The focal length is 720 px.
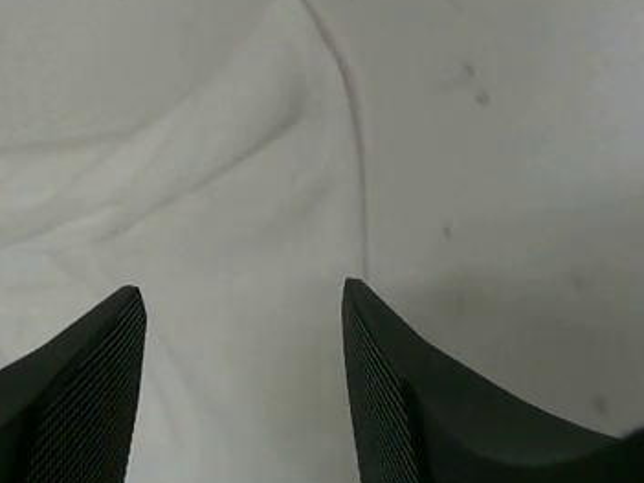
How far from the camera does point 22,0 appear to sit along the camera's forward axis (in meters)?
0.277

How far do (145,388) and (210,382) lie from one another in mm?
33

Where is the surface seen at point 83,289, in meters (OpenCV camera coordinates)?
(-0.094, 0.019, 0.278)

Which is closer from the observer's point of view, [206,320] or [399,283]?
[399,283]

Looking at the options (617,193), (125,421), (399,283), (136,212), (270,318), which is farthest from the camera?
(136,212)

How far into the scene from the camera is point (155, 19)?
0.786ft

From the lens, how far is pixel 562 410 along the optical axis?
18.4cm

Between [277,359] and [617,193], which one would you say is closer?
[617,193]

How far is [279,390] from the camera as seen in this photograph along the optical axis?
0.759ft

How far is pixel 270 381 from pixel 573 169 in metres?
0.114

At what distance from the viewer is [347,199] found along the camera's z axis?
0.208 m

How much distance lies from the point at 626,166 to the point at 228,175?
118 millimetres

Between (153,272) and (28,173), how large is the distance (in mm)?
80

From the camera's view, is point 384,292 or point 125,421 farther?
point 384,292

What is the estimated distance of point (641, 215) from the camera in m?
0.168

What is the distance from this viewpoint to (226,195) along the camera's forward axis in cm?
23.3

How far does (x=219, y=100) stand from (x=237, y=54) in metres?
0.016

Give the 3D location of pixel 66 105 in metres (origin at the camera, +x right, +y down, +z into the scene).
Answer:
(-0.099, -0.052, 0.270)

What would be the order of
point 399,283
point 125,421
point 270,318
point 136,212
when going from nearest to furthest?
point 125,421 → point 399,283 → point 270,318 → point 136,212

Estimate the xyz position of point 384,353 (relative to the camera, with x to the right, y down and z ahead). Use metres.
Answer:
(0.009, 0.016, 0.105)

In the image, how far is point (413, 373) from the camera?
0.097 metres

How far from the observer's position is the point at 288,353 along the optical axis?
0.228m

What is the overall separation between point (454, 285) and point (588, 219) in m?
0.038
